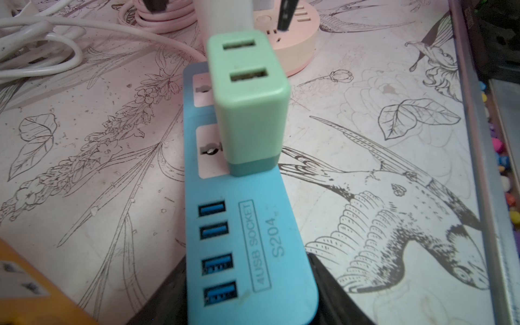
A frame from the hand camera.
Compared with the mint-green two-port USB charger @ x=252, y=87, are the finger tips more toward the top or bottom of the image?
bottom

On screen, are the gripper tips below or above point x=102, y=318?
above

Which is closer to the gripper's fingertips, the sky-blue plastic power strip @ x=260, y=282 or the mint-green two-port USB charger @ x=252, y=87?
the sky-blue plastic power strip

